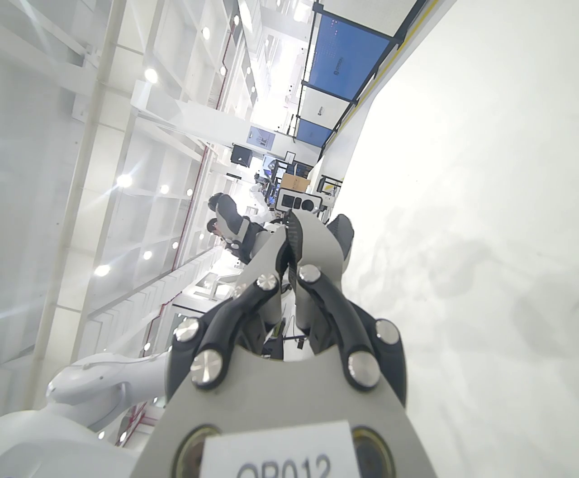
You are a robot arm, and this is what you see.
[request] Please report the distance between the lens and the spot at (179, 288).
1. 17.9 feet 2. 47.3 feet 3. 29.1 feet 4. 76.9 feet
[reply] 1.
[request] Depth to the spot at (260, 72), please.
1. 10.1 feet 2. 17.8 feet
[reply] 2.
[request] Quick one: depth of the spot at (283, 74)?
1. 17.3 feet 2. 8.8 feet 3. 4.4 feet 4. 2.3 feet
[reply] 1.
[request] Compare the spot at (470, 463) with the spot at (335, 210): which one is closer to the camera?
1. the spot at (470, 463) 2. the spot at (335, 210)
[reply] 1.
[request] In this picture, how far from the camera is the spot at (194, 60)?
1. 15.6 feet 2. 4.3 feet 3. 10.2 feet 4. 6.6 feet
[reply] 1.
[request] How far from the spot at (283, 74) is the spot at (260, 72)?
1. 2.2 feet 2. 5.1 feet 3. 3.3 feet
[reply] 1.
[request] the depth at the spot at (313, 84)?
1. 10.4 feet 2. 6.5 feet
[reply] 1.
[request] Quick check: how far is the spot at (179, 288) from the spot at (470, 463)?
1. 20.9 feet 2. 10.8 feet 3. 5.5 feet
[reply] 1.
